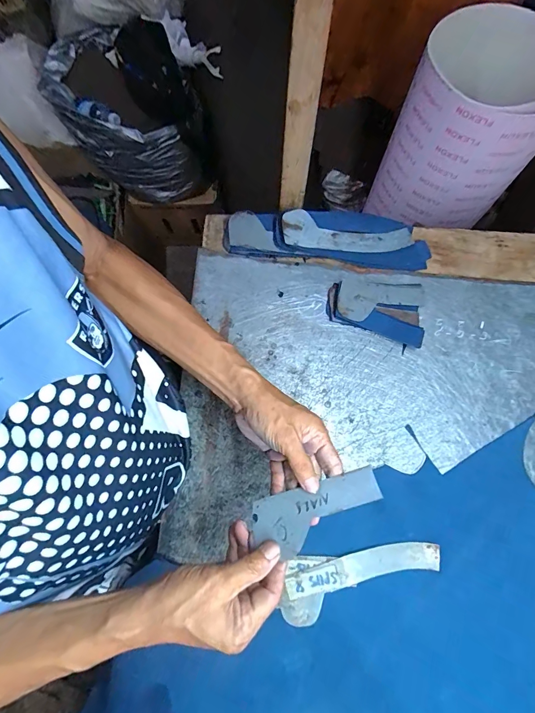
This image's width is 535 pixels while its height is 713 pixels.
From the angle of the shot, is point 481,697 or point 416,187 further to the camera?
point 416,187

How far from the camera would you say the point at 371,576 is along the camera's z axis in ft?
1.441

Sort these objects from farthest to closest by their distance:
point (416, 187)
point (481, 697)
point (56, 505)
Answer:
point (416, 187) → point (481, 697) → point (56, 505)

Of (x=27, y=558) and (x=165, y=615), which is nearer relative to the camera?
(x=27, y=558)

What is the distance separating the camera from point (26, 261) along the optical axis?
7.89 inches

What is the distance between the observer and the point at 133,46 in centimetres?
107.3

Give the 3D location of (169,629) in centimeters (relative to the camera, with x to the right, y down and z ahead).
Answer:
(-7.8, 21.8, 27.8)

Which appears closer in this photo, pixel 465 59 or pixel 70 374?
pixel 70 374

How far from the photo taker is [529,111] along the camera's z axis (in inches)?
23.44

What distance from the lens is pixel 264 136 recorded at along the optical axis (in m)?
1.123

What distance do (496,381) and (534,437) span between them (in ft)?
0.299

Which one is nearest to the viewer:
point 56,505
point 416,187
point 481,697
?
point 56,505

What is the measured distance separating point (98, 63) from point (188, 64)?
30.0 cm

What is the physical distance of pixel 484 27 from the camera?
28.16 inches

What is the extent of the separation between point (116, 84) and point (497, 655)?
162.3cm

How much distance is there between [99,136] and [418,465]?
4.042 feet

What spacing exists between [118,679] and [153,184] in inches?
50.78

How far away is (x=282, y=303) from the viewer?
1.782 ft

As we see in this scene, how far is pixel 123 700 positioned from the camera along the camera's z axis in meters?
0.397

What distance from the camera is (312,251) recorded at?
54.6 centimetres

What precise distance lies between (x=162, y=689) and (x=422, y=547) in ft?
1.145

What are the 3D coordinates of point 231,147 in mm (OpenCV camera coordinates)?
(-120, -702, 1171)

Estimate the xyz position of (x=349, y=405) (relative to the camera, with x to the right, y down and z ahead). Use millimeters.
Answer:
(119, 71, 507)
